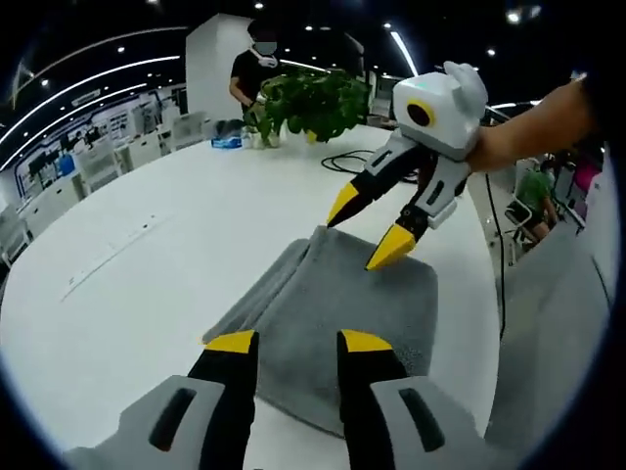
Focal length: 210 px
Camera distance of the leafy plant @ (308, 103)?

~50.7 centimetres

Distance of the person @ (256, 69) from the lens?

~109.8 centimetres

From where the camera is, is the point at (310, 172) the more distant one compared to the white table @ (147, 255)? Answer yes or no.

yes

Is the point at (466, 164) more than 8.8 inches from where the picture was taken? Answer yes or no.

no

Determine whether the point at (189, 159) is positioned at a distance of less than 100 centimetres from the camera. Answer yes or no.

yes

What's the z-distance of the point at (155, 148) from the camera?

~176.4 centimetres

